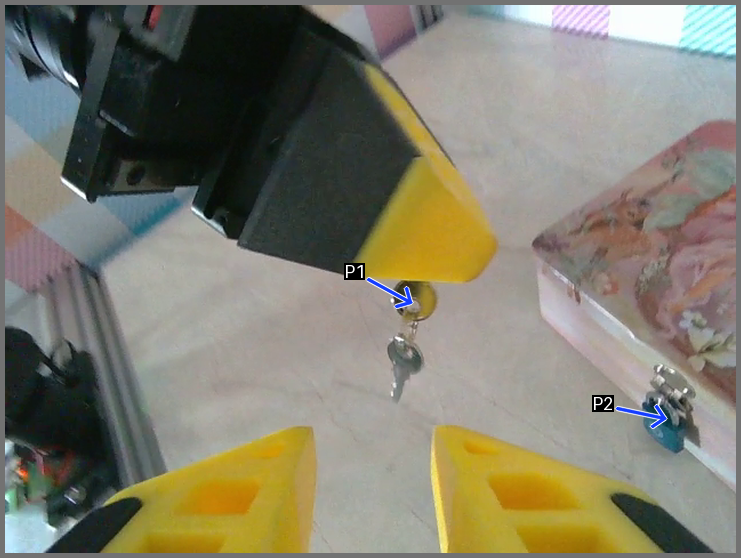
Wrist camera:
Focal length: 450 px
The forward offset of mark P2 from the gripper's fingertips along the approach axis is 0.14 metres.
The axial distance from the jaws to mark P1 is 0.05 metres.
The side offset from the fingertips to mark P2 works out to 0.18 metres to the right.
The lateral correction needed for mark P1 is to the right.
